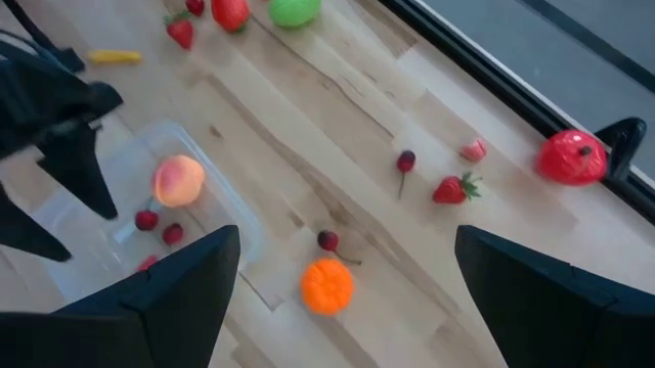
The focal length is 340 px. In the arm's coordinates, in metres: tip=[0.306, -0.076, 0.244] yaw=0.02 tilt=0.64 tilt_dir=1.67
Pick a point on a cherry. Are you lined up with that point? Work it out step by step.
Cherry: pixel (328, 242)
Where the gripper would land if it went straight down: (350, 267)
Gap right in the image ≈ -0.023 m
Gap up in the image ≈ 0.023 m
Image right, in the arm's axes = (cos(yaw), sin(yaw)) = (cos(0.02), sin(0.02)) = (1.000, 0.020)
Image up, in the arm's axes = (-sin(yaw), cos(yaw)) = (-0.020, 1.000)
Move = gap right * image right + gap up * image up = -0.023 * (1.000, 0.020) + 0.023 * (-0.020, 1.000) = (-0.023, 0.023) m
Target = tip + move = (0.306, -0.076) + (-0.023, 0.023) = (0.283, -0.053) m
Length of the move = sqrt((-0.023)^2 + 0.023^2) = 0.033 m
Lined up (within 0.02 m)? 0.033 >= 0.02, so no
